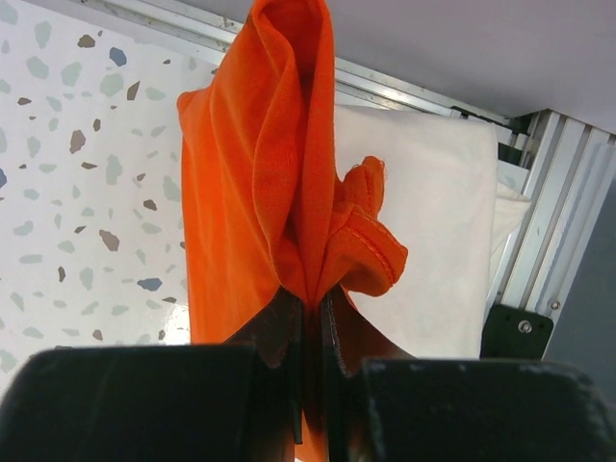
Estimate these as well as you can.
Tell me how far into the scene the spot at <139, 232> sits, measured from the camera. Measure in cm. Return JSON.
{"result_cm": 34.2}

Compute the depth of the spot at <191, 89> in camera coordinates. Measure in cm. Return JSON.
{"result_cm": 32.8}

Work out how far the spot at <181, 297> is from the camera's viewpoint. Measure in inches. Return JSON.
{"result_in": 14.0}

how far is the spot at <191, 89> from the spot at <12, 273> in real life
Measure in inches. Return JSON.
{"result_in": 9.0}

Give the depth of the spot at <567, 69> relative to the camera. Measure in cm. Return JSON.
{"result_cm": 27.4}

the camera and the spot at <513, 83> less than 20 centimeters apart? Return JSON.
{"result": false}

